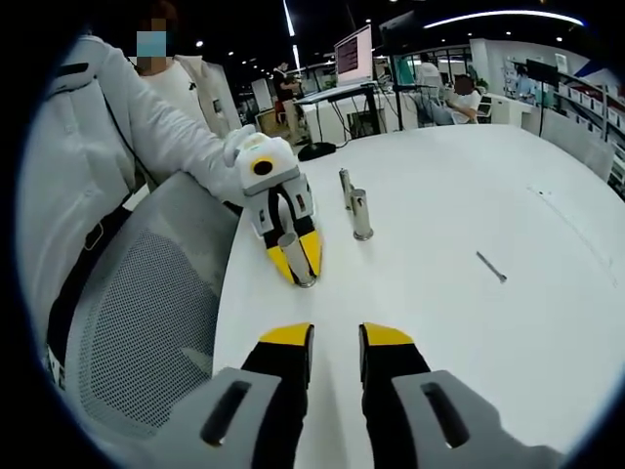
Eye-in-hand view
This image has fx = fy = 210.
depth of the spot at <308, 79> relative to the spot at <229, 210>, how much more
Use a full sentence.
The front-to-back separation from the spot at <229, 210> back to the spot at <308, 79> is 350.1 cm.

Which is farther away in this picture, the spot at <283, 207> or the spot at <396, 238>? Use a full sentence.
Between the spot at <283, 207> and the spot at <396, 238>, the more distant from the lens is the spot at <283, 207>.

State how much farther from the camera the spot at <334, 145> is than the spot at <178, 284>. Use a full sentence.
The depth of the spot at <334, 145> exceeds that of the spot at <178, 284> by 32.2 cm.

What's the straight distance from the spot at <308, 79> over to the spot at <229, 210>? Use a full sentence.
Measured in 3D, the distance from the spot at <308, 79> to the spot at <229, 210> is 506.9 cm.

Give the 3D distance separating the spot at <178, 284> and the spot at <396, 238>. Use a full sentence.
The segment joining the spot at <178, 284> and the spot at <396, 238> has a length of 30.3 cm.

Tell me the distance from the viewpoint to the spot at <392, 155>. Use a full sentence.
By my estimate, the spot at <392, 155> is 45.2 cm from the camera.

